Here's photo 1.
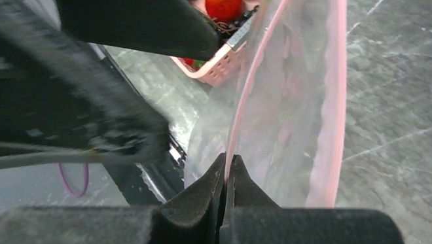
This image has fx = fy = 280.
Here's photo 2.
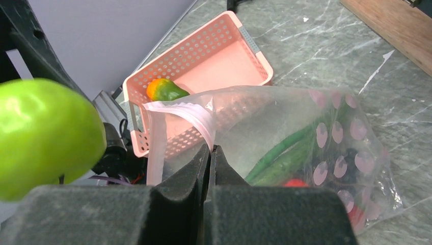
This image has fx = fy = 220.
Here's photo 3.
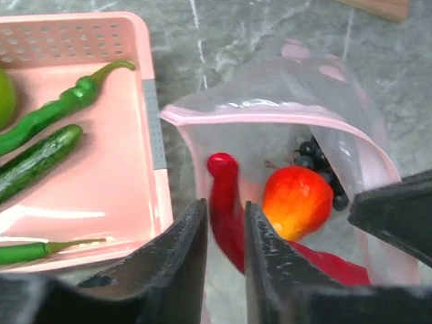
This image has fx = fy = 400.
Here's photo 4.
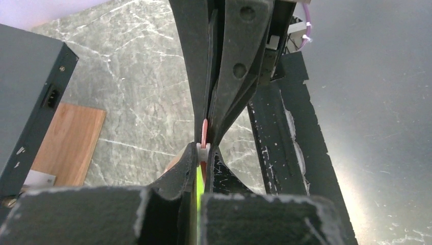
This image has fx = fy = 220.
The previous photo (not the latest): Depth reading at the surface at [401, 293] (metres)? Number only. 0.033
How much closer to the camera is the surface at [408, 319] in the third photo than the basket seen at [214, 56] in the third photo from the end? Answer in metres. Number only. 0.507
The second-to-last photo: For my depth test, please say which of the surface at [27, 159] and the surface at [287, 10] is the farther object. surface at [287, 10]
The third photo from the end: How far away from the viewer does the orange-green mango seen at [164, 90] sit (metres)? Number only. 0.486
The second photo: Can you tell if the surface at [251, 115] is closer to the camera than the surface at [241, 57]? yes
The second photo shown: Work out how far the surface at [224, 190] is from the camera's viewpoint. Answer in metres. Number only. 0.033
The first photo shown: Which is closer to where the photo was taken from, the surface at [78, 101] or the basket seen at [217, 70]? surface at [78, 101]
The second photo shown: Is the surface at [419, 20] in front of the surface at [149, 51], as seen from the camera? yes
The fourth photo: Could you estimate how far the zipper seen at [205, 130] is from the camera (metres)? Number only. 0.146
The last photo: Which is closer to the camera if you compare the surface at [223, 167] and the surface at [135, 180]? surface at [223, 167]
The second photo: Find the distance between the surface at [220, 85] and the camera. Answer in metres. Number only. 0.500
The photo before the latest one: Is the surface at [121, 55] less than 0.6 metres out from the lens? yes
